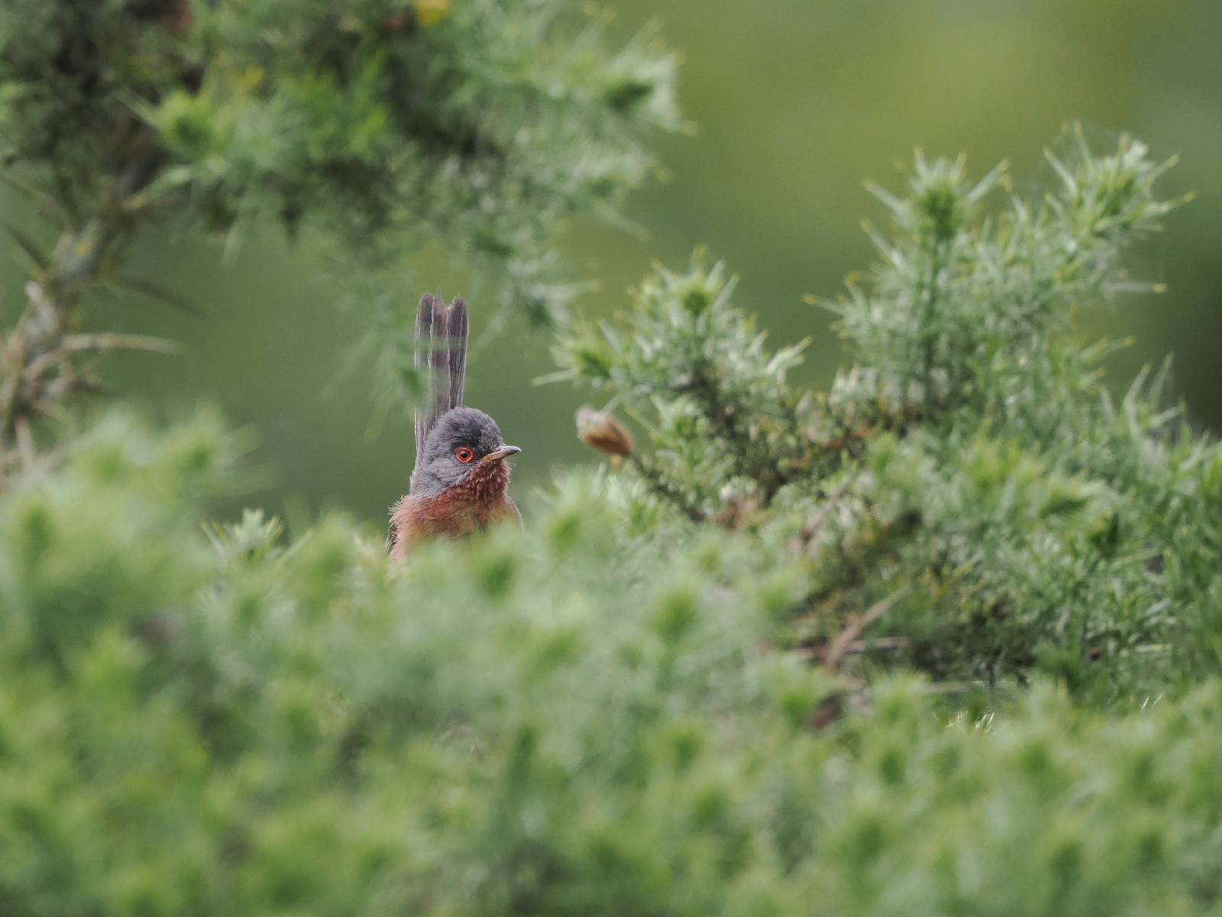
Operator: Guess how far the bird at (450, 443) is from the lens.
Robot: 58.6 cm
